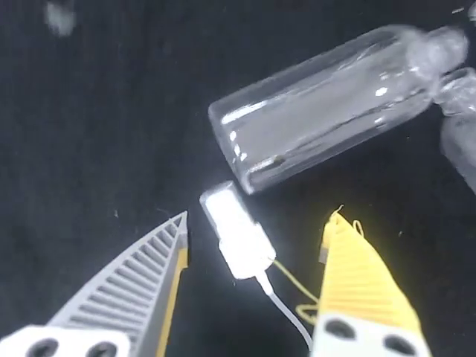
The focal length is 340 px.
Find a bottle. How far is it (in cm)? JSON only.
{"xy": [296, 118], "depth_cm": 13.0}
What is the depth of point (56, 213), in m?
0.16
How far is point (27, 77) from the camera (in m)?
0.15
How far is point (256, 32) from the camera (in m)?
0.16
